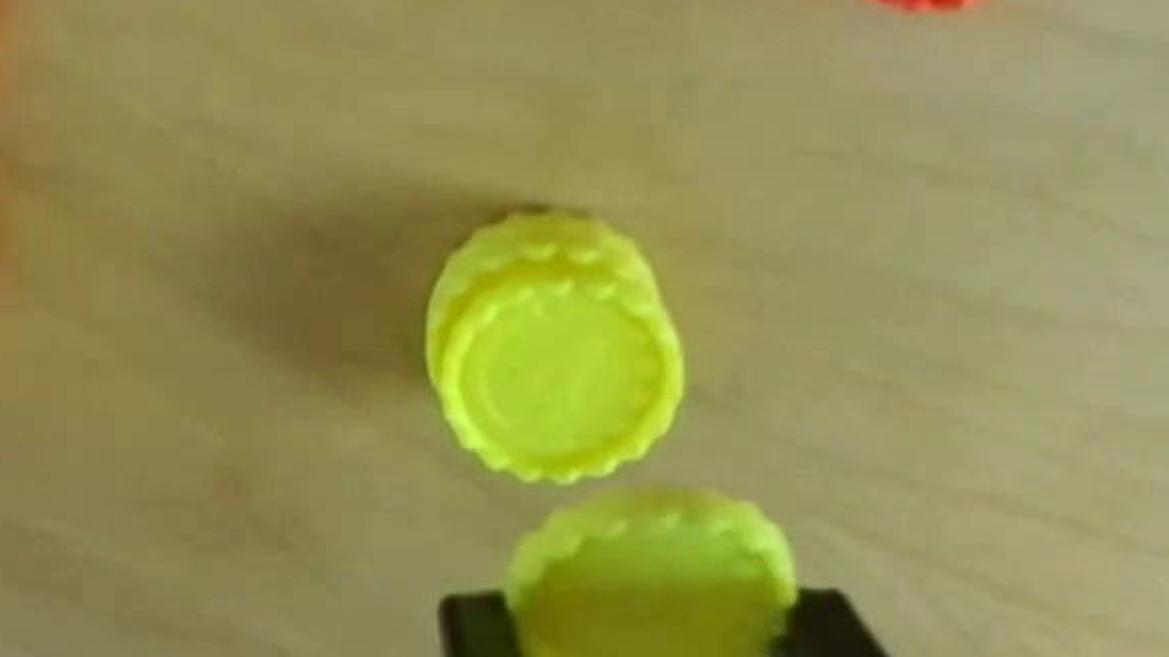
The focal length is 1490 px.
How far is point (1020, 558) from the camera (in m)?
0.235
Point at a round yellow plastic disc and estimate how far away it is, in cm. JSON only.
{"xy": [550, 327], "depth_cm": 19.2}
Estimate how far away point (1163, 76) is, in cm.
18.4
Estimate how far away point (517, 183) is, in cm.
19.7
